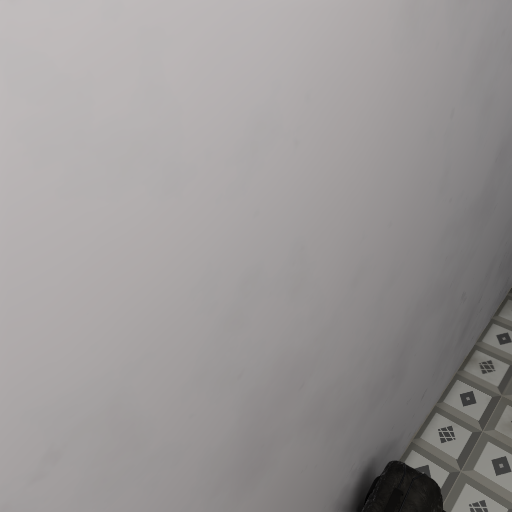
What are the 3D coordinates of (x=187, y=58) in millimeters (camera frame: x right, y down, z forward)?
(-57, -165, 397)

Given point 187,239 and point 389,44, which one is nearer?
point 187,239

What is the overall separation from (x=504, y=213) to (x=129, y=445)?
1.528 metres

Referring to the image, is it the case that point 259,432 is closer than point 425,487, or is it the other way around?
point 259,432

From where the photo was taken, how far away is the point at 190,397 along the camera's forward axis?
579 mm

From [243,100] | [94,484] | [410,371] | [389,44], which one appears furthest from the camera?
[410,371]

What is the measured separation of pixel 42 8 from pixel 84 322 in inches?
9.56

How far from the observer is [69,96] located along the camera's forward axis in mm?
332

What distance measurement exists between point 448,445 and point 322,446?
3.370ft

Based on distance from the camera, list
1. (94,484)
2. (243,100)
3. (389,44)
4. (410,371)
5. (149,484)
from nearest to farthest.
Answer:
(243,100)
(94,484)
(149,484)
(389,44)
(410,371)

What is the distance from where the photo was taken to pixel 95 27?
0.329 metres

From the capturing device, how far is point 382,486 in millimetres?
1296

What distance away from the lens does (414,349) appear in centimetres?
135.0

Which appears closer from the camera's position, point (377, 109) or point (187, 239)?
point (187, 239)

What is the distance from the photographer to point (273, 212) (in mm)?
573

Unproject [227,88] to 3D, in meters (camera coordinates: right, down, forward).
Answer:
(-0.027, -0.156, 0.443)

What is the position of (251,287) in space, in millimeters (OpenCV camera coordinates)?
(-6, 39, 595)

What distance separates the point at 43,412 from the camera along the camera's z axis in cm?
41.5

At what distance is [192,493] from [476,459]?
1.482m

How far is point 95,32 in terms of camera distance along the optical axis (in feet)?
1.083

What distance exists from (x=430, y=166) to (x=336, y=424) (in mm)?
584

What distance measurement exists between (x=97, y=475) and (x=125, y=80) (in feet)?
1.296

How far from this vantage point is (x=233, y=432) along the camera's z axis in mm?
697
